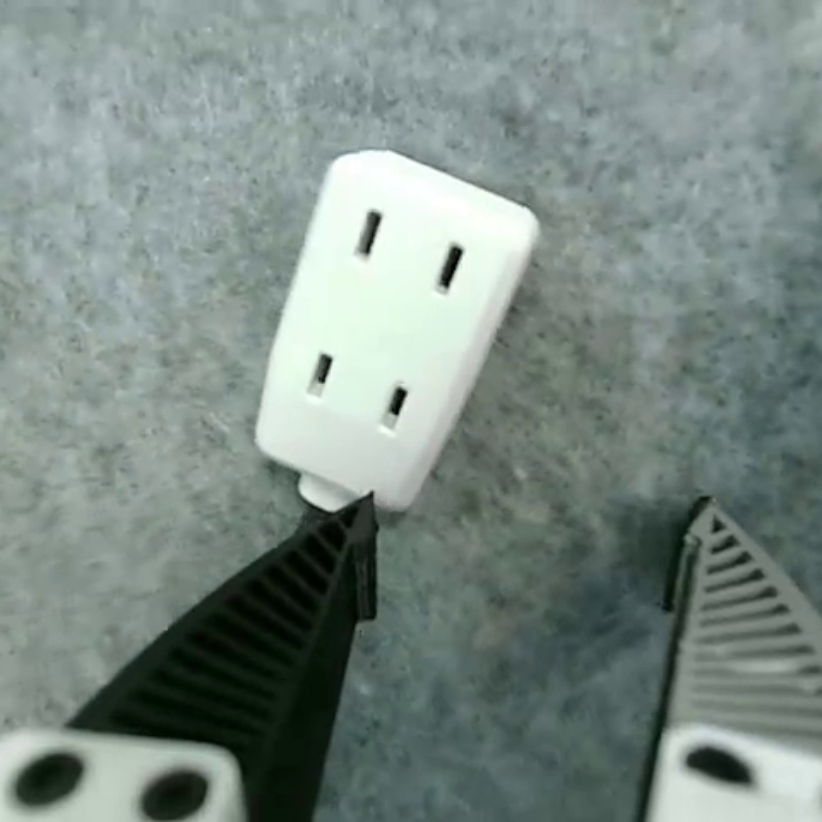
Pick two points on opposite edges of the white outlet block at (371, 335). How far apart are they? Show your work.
Actual size ≈ 3.0 cm
Edge pixels: (286, 300), (475, 378)
Size in the image = √((475 - 286)² + (378 - 300)²) = 204 px
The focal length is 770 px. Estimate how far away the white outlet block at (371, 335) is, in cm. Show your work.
Distance = focal length · actual size / size in the image = 770 · 3.0 / 204 = 11.3 cm
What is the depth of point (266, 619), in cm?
10.1
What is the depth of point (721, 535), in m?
0.111
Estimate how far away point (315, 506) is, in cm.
13.6
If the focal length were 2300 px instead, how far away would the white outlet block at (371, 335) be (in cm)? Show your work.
Distance = focal length · actual size / size in the image = 2300 · 3.0 / 204 = 33.8 cm
